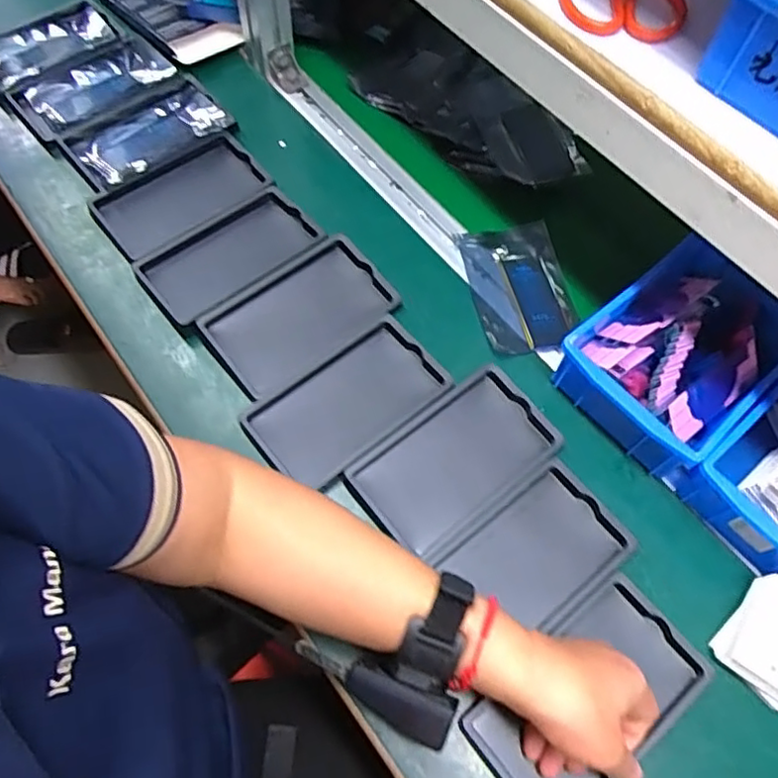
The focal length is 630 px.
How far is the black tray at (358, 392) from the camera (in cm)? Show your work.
Opposite edges: (270, 464), (420, 345)
Real size ≈ 15.8 cm
Size in the image = √((420 − 270)² + (464 − 345)²) = 191 px
Distance = focal length × real size ÷ size in the image = 630 × 15.8 ÷ 191 = 52.1 cm
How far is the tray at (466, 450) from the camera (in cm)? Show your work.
Opposite edges: (378, 521), (530, 401)
Real size ≈ 15.4 cm
Size in the image = √((530 − 378)² + (521 − 401)²) = 194 px
Distance = focal length × real size ÷ size in the image = 630 × 15.4 ÷ 194 = 50.0 cm
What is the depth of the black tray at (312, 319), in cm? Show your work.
Opposite edges: (223, 366), (375, 269)
Real size ≈ 15.9 cm
Size in the image = √((375 − 223)² + (366 − 269)²) = 180 px
Distance = focal length × real size ÷ size in the image = 630 × 15.9 ÷ 180 = 55.6 cm
